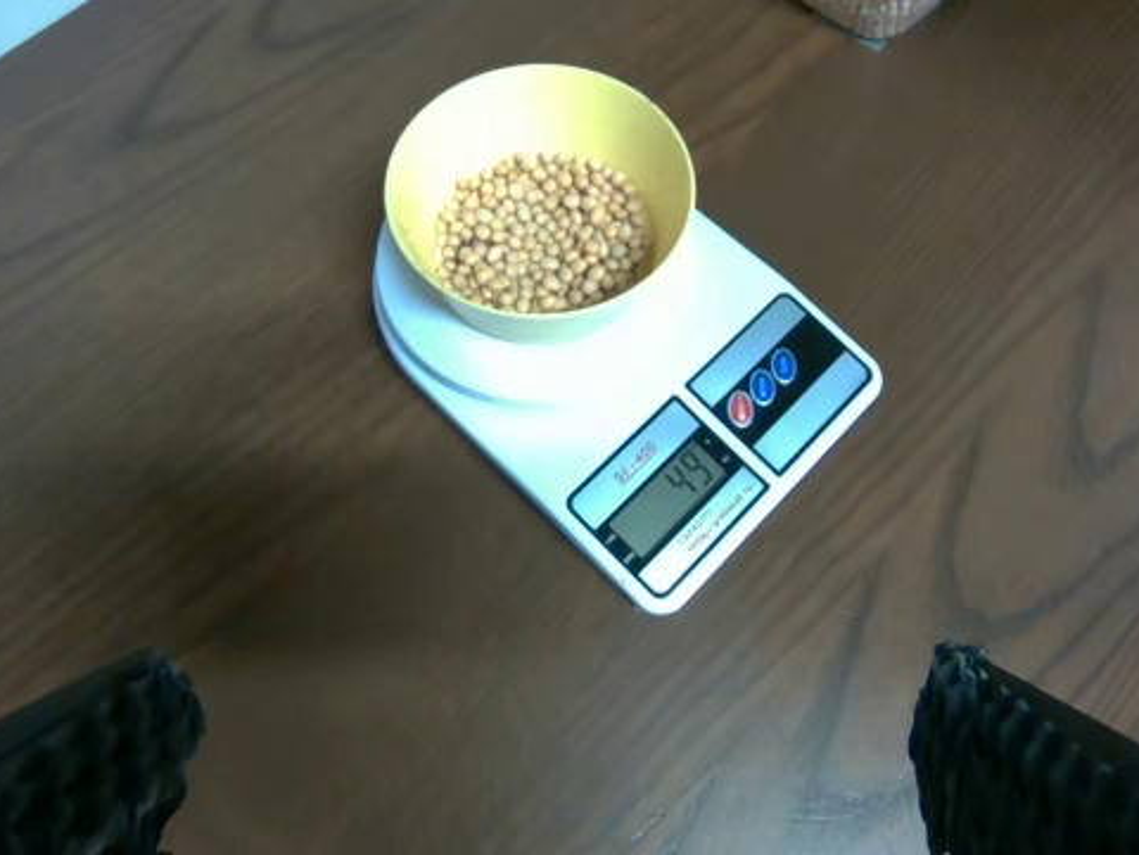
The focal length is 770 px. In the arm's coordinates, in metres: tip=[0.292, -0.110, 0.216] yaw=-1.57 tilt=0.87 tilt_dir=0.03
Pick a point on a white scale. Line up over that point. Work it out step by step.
White scale: at (746, 428)
Going straight down, the gripper lands at: (570, 744)
Error right in the picture ≈ 0.073 m
Error up in the picture ≈ 0.124 m
Picture right, in the arm's axes = (cos(yaw), sin(yaw)) = (cos(-1.57), sin(-1.57)) = (0.001, -1.000)
Picture up, in the arm's axes = (-sin(yaw), cos(yaw)) = (1.000, 0.001)
Move = error right × picture right + error up × picture up = 0.073 × (0.001, -1.000) + 0.124 × (1.000, 0.001) = (0.124, -0.073) m
New position = tip + move = (0.292, -0.110) + (0.124, -0.073) = (0.416, -0.183) m
Length of the move = √(0.124² + (-0.073)²) = 0.144 m
Lined up to begin with (within 0.02 m)? 0.144 ≥ 0.02, so no
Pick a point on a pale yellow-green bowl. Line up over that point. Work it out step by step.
Pale yellow-green bowl: at (511, 115)
Going straight down, the gripper lands at: (570, 744)
Error right in the picture ≈ -0.027 m
Error up in the picture ≈ 0.245 m
Picture right, in the arm's axes = (cos(yaw), sin(yaw)) = (cos(-1.57), sin(-1.57)) = (0.001, -1.000)
Picture up, in the arm's axes = (-sin(yaw), cos(yaw)) = (1.000, 0.001)
Move = error right × picture right + error up × picture up = -0.027 × (0.001, -1.000) + 0.245 × (1.000, 0.001) = (0.245, 0.027) m
New position = tip + move = (0.292, -0.110) + (0.245, 0.027) = (0.537, -0.083) m
Length of the move = √(0.245² + 0.027²) = 0.246 m
Lined up to begin with (within 0.02 m)? 0.246 ≥ 0.02, so no
